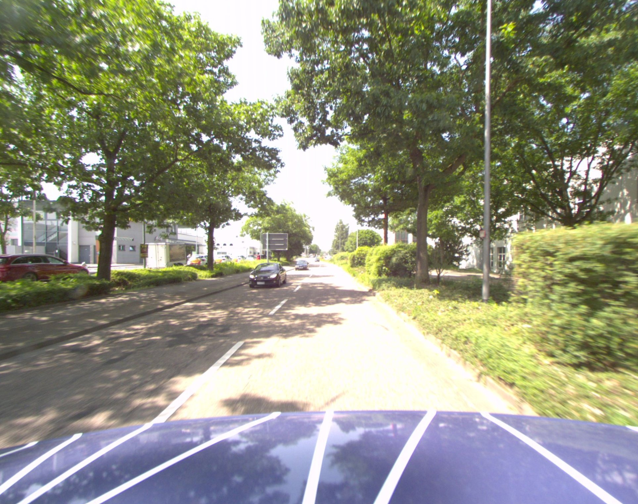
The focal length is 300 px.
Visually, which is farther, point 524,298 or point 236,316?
point 236,316

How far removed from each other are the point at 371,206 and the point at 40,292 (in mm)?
21975

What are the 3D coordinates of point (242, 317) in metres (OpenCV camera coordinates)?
(-2.22, 1.93, 8.82)

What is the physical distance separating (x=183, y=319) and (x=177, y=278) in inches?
348

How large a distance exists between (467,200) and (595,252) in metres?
35.8

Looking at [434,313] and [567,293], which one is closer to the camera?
[567,293]

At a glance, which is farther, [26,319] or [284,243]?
[284,243]

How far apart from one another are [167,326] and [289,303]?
441cm

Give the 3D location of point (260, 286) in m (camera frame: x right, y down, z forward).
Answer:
(-3.13, 1.87, 16.31)

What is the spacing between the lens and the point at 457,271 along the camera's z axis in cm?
3473

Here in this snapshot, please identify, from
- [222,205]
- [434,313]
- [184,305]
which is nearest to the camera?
[434,313]

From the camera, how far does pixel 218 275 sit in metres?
23.2

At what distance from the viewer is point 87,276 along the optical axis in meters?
14.5

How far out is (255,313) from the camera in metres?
9.43

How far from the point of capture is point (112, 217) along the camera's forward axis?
13256 millimetres

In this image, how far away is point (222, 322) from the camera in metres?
8.31

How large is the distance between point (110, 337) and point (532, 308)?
320 inches

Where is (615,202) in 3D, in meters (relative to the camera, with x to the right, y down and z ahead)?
(25.49, -4.23, 25.01)

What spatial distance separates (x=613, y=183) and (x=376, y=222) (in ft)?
58.7

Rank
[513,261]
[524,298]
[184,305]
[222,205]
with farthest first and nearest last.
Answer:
1. [222,205]
2. [184,305]
3. [513,261]
4. [524,298]

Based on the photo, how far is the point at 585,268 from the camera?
8.88 feet

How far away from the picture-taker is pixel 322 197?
2390 cm

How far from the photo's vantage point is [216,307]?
1095 cm
